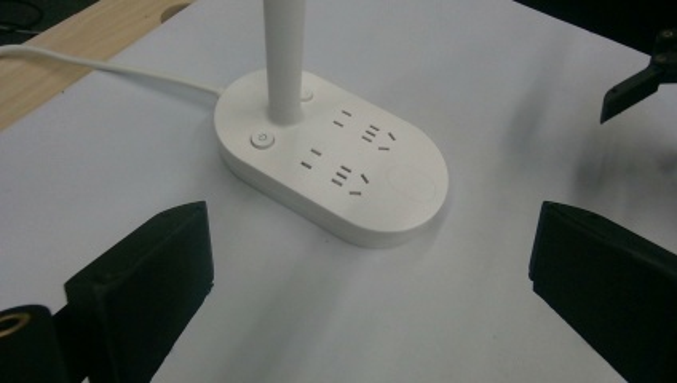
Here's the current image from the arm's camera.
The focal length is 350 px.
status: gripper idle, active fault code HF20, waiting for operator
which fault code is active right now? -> fault code HF20
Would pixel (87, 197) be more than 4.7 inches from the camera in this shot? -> yes
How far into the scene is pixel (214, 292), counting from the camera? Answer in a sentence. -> Its depth is about 8.6 inches.
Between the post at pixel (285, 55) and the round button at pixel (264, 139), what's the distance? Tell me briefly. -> ~2.5 inches
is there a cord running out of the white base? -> yes, there is
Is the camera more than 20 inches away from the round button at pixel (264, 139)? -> no
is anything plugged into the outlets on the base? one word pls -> no
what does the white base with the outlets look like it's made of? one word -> plastic
